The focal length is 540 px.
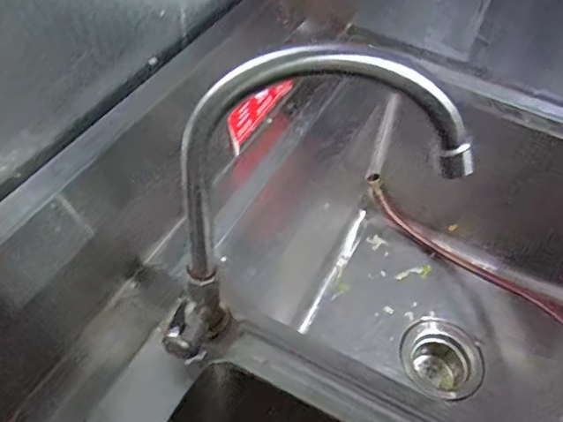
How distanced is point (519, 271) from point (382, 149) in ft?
0.892

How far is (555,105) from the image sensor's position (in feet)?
2.195

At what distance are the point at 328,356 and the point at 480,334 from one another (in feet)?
1.249

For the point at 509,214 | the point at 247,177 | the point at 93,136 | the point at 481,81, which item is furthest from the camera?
the point at 509,214

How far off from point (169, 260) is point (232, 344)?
92 millimetres

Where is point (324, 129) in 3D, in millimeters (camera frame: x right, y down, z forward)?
(60, -115, 761)

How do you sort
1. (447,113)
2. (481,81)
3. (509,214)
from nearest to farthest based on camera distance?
(447,113) < (481,81) < (509,214)

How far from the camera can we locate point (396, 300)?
767 millimetres

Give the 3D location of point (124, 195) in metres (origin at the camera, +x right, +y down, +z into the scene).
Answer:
(-0.137, -0.014, 0.476)

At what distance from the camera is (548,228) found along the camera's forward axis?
2.474 ft

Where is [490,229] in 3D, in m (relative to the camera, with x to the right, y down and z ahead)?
(0.305, 0.026, 0.793)

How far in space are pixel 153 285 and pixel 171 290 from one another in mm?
16

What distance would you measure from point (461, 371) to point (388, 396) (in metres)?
0.382

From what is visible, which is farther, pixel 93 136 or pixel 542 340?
pixel 542 340

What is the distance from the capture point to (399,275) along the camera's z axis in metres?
0.793

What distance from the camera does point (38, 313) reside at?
16.41 inches

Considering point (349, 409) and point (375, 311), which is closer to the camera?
point (349, 409)

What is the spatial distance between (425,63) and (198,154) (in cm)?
49.4

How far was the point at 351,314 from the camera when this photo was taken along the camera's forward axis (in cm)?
73.6

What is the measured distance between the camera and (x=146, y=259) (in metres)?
0.477

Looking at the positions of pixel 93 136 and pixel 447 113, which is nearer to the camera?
pixel 447 113

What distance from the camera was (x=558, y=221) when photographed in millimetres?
742

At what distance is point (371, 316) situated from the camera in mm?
744
